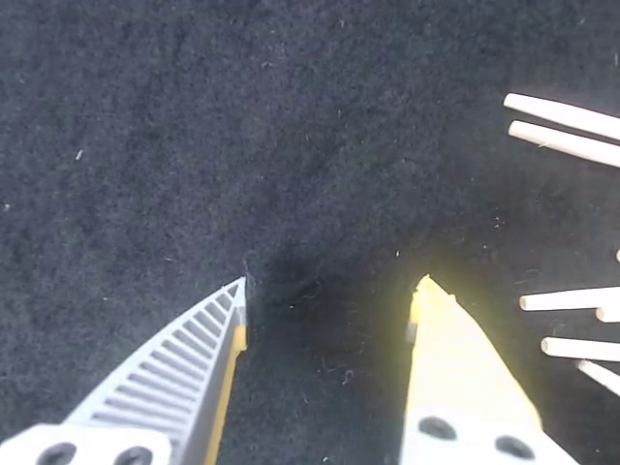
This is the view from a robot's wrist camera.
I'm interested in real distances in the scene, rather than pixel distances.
the spot at 104,352–the spot at 534,264 distance - 0.133 metres
depth order the spot at 597,206 vs the spot at 474,440 - farther - The spot at 597,206
measured depth of the spot at 434,410 - 0.078 metres
lens-to-spot at 104,352 distance - 0.134 metres
depth reading for the spot at 449,39 - 0.128 metres
depth to the spot at 381,318 - 0.135 metres
range to the spot at 534,264 - 0.135 metres
